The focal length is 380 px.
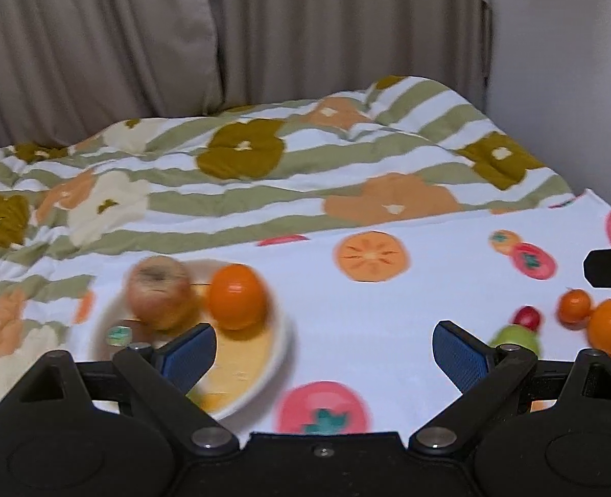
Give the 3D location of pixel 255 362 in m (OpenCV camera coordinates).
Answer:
(-0.045, 0.101, 0.326)

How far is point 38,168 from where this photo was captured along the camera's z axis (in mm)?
1073

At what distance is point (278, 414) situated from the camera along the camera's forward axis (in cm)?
29.3

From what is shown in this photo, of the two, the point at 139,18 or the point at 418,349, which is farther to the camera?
the point at 139,18

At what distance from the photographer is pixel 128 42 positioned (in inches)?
42.90

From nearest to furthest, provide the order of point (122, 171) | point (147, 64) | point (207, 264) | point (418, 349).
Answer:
point (418, 349) < point (207, 264) < point (122, 171) < point (147, 64)

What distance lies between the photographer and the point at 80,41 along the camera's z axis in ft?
3.413

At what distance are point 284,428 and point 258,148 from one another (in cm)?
81.5

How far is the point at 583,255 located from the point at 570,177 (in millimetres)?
780

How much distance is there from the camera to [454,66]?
1.326 m

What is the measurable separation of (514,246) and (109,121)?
142.1cm

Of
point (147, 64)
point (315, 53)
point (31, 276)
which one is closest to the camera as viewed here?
point (31, 276)

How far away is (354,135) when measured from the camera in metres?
1.062

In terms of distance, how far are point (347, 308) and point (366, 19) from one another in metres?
1.220

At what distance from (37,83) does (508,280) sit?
1.628 m

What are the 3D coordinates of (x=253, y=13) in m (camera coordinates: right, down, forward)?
(-0.190, -0.811, 1.134)

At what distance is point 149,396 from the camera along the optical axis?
77mm

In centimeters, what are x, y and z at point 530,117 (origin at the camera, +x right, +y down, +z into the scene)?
(77.4, -45.4, 110.0)

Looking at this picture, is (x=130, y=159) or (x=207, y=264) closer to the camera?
(x=207, y=264)

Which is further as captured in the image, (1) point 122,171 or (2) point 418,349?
(1) point 122,171

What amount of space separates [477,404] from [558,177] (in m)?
0.870

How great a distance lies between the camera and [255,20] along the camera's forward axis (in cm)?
115.3

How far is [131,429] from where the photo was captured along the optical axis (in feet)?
0.201
